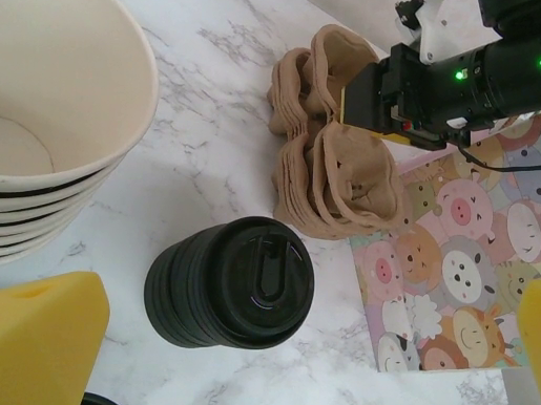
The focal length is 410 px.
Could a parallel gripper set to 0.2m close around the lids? Yes.
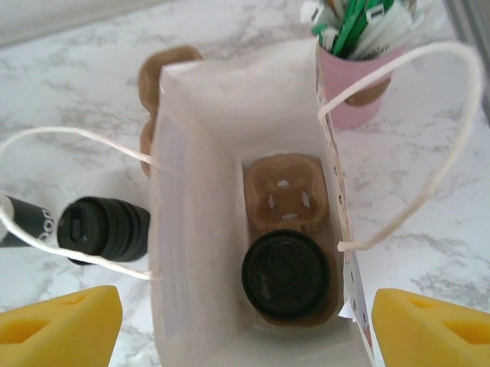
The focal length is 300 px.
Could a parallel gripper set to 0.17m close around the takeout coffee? Yes.
